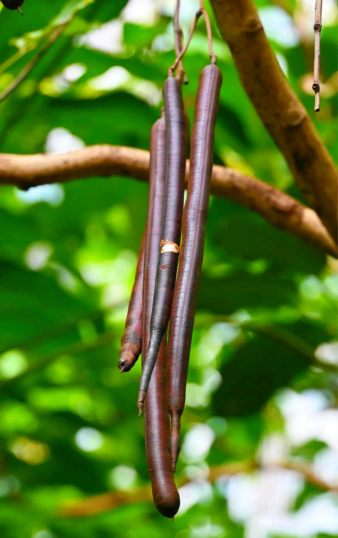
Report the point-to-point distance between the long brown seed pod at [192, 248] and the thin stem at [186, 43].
12.9 inches
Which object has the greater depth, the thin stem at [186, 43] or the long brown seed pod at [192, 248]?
The thin stem
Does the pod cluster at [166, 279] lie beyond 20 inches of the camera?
Yes
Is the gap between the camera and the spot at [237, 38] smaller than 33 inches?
No
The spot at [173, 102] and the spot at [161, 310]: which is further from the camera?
The spot at [173, 102]
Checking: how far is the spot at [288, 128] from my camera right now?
51.1 inches
